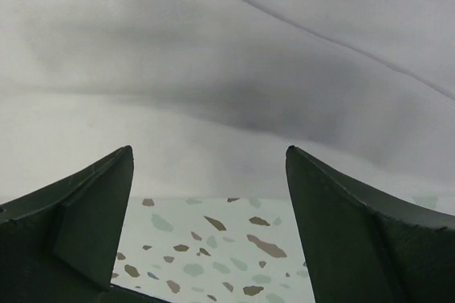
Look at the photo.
- Is the white cloth at pixel (205, 38) less than 7 cm away from the gripper tips or not?
- yes
